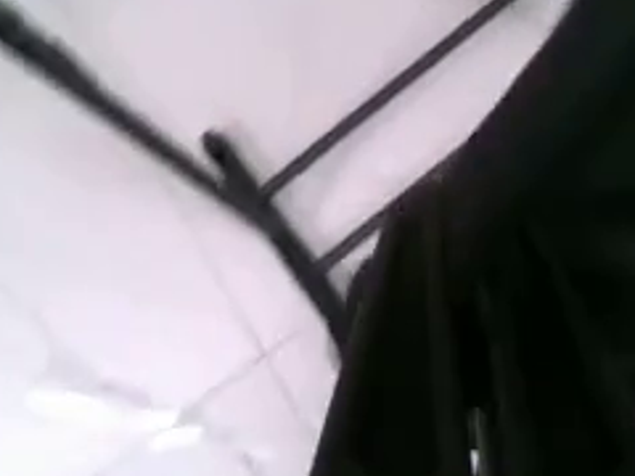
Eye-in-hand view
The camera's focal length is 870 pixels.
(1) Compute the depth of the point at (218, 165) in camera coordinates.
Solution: Looks like 122.3 cm.
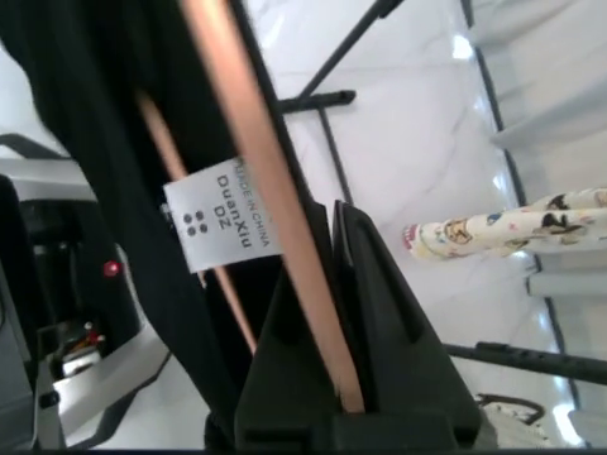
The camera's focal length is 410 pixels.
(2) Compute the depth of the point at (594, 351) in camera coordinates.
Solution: Looks like 139.7 cm.
